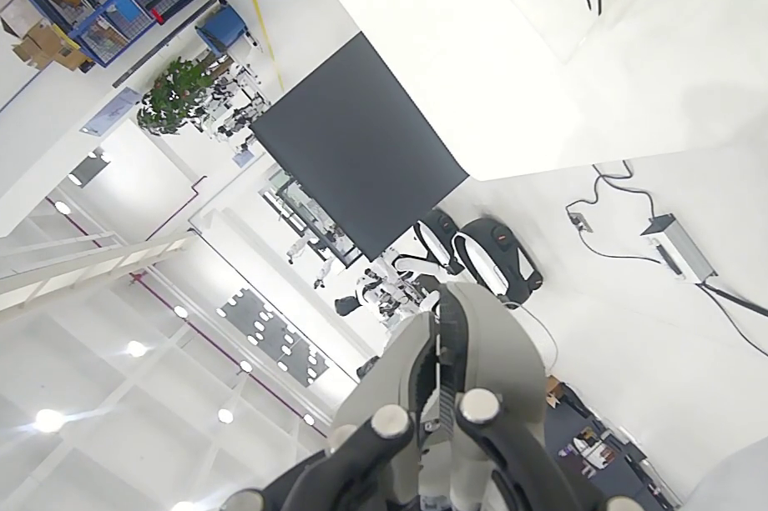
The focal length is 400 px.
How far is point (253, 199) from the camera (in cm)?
584.5
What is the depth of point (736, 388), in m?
1.905
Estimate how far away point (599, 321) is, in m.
2.671
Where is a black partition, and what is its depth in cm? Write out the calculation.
Pixel: (355, 153)
Opposite edges: (303, 79), (422, 217)
Size in pixels = √((422 − 303)² + (217 − 79)²) = 182 px
Physical size ≈ 77.4 cm
Depth = focal length × physical size ÷ size in pixels = 400 × 77.4 ÷ 182 = 170.1 cm
